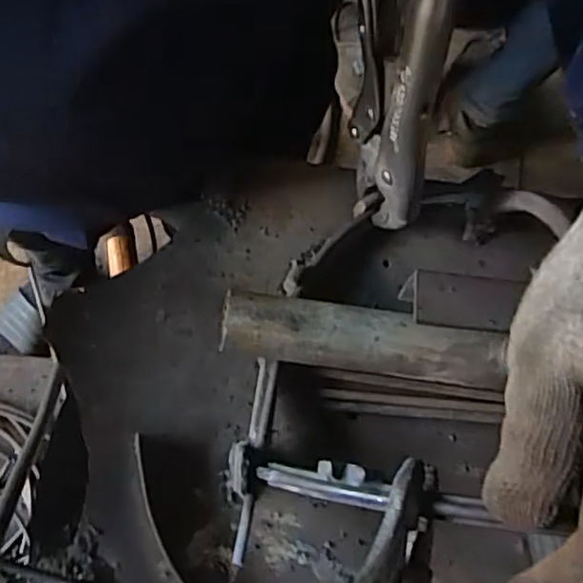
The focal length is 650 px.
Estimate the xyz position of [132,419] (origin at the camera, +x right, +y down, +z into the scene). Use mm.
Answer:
(-84, 68, 335)

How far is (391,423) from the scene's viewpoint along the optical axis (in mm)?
359

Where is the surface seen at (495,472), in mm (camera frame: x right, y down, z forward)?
(72, 65, 245)

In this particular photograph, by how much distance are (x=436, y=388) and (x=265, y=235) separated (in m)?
0.124

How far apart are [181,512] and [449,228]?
222 mm

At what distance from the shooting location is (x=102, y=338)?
34.1cm

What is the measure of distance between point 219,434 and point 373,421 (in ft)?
0.275

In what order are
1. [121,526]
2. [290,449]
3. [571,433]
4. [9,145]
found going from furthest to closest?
[290,449] → [121,526] → [9,145] → [571,433]

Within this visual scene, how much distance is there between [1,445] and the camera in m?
0.597

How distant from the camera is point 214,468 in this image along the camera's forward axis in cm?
33.7

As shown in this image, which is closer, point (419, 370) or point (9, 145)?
point (9, 145)

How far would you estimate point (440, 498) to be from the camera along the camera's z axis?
0.830 feet

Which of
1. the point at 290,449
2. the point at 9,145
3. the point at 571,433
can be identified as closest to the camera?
the point at 571,433

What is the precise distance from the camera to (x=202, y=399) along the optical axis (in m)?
0.344

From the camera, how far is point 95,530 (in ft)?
1.036

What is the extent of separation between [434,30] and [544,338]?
0.113 meters

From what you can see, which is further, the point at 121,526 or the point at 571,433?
the point at 121,526

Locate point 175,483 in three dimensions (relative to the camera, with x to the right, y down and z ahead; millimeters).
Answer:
(-61, 100, 331)

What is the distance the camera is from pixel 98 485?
1.057ft

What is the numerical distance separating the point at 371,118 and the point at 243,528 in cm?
19.8

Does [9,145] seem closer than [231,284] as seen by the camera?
Yes

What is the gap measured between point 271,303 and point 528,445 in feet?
0.435

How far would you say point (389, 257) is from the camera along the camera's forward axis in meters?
0.385
